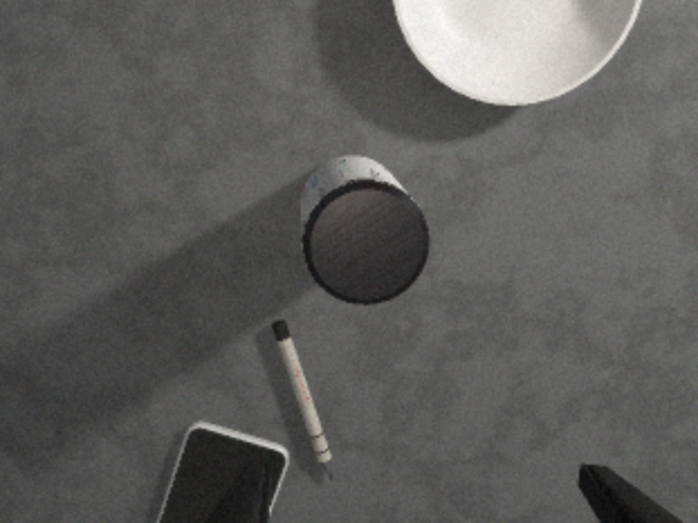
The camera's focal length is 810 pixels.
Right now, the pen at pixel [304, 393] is 39.8 centimetres from the gripper tips.
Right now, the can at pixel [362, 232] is 25.9 centimetres from the gripper tips.
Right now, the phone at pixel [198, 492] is 44.1 centimetres from the gripper tips.
